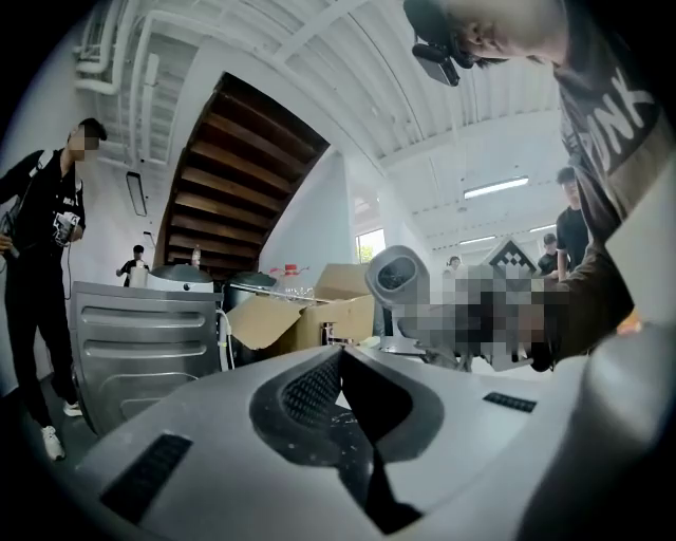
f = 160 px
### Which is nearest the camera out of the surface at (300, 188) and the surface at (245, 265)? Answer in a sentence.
Comparing the surface at (300, 188) and the surface at (245, 265), the smaller distance from the camera belongs to the surface at (300, 188).

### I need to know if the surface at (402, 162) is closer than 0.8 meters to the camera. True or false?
false

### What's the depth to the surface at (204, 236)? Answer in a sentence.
Measured from the camera, the surface at (204, 236) is 1.75 meters away.

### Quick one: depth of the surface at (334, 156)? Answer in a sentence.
The camera sees the surface at (334, 156) at a depth of 1.73 meters.

